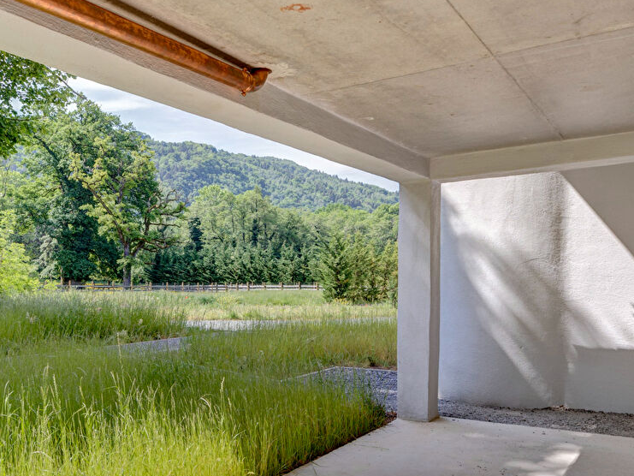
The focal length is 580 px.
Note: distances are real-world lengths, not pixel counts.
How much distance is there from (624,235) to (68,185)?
30218 millimetres

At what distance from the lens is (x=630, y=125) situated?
4114 millimetres

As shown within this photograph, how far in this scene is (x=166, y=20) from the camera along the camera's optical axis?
8.76 feet

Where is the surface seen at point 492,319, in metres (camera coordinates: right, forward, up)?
(1.86, 6.14, -0.88)

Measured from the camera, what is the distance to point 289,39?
2817 millimetres

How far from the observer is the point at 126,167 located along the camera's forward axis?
30859mm

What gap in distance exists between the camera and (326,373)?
6.50m

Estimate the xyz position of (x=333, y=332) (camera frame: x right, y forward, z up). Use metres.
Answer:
(0.24, 8.58, -1.43)

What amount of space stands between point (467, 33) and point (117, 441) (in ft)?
8.73

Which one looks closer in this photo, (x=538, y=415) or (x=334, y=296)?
(x=538, y=415)

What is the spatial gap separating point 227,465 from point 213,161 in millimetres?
71741

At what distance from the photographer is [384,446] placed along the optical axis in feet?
13.9

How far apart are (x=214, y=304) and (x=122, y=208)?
52.7ft

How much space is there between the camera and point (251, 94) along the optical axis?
3.31 metres

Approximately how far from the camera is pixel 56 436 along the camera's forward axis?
3412 millimetres

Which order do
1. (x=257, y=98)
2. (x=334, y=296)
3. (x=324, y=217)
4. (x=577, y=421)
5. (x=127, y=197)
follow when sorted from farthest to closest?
(x=324, y=217), (x=127, y=197), (x=334, y=296), (x=577, y=421), (x=257, y=98)

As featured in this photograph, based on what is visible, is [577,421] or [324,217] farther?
[324,217]

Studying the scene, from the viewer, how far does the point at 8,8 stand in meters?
2.23

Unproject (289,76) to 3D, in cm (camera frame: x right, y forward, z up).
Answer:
(-15, 329, 88)

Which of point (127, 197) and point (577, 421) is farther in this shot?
point (127, 197)

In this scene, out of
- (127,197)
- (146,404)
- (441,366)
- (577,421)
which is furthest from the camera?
(127,197)

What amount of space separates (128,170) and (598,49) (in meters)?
30.1

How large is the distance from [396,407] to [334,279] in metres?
16.1
